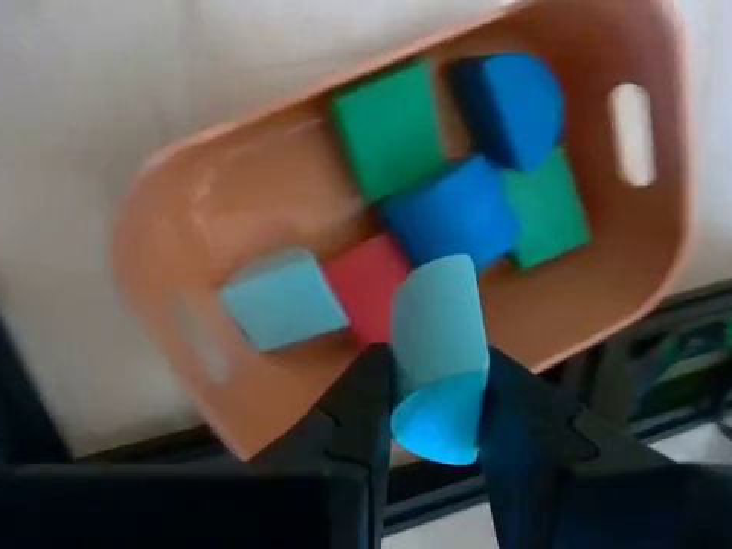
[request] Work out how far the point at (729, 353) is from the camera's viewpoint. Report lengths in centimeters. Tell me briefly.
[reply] Measured from the camera, the point at (729, 353) is 24.8 cm away.
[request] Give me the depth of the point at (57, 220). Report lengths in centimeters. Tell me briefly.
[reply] From where the picture was taken, the point at (57, 220) is about 16.4 cm away.
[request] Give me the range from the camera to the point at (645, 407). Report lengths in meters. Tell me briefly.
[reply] The distance between the lens and the point at (645, 407) is 0.247 m.
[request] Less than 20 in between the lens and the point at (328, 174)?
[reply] Yes
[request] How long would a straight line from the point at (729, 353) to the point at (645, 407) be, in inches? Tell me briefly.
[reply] The point at (729, 353) and the point at (645, 407) are 2.1 in apart.
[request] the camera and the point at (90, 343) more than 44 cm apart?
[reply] No
